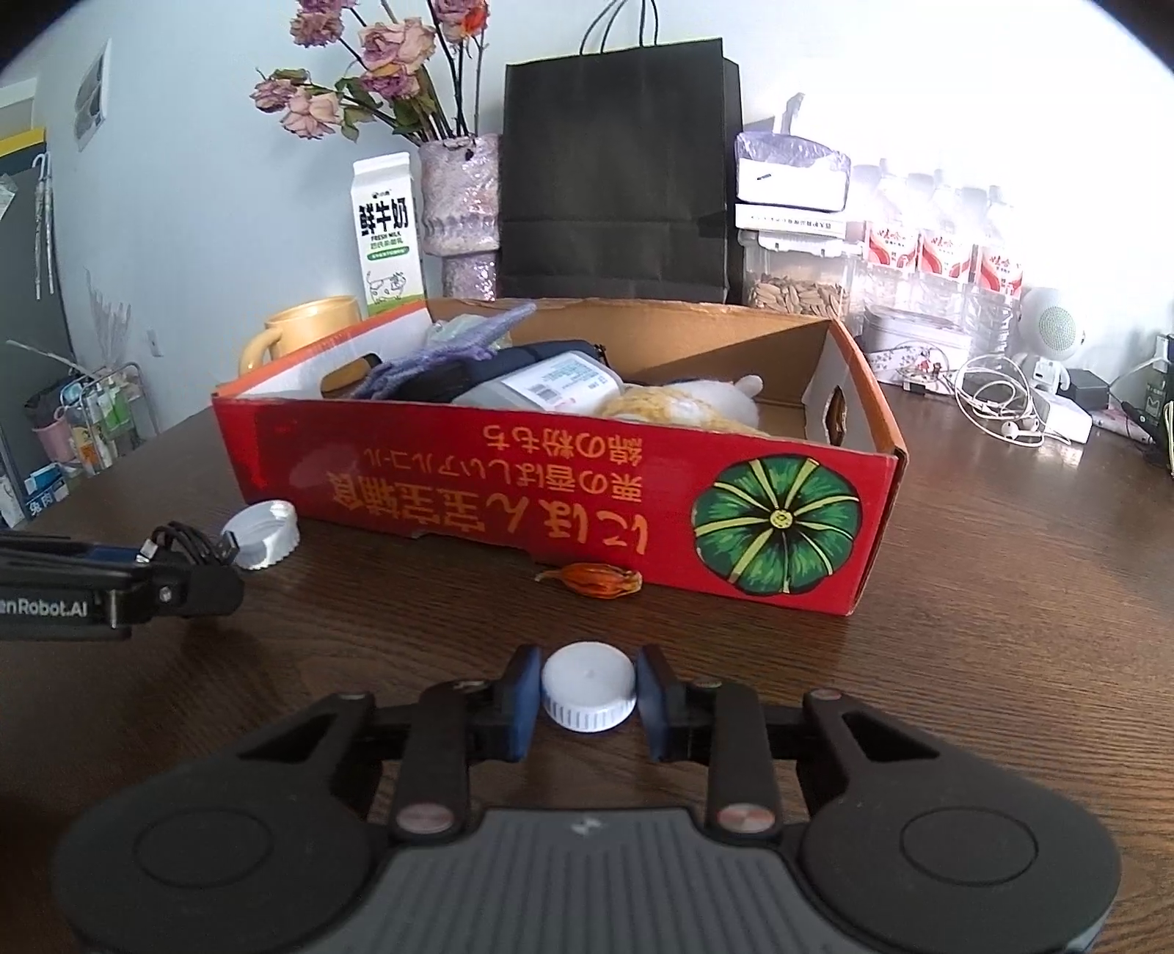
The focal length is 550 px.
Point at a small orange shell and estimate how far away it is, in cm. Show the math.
Location: (601, 581)
Opposite edges: (547, 570), (640, 588)
Span in pixels = √((640 − 547)² + (588 − 570)²) = 95 px
Physical span ≈ 3.7 cm
Depth = focal length × physical span ÷ span in pixels = 550 × 3.7 ÷ 95 = 21.4 cm
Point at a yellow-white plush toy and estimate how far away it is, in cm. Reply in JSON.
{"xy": [706, 405], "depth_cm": 22.9}
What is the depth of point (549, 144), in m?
0.478
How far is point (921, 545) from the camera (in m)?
0.234
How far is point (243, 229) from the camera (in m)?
0.832
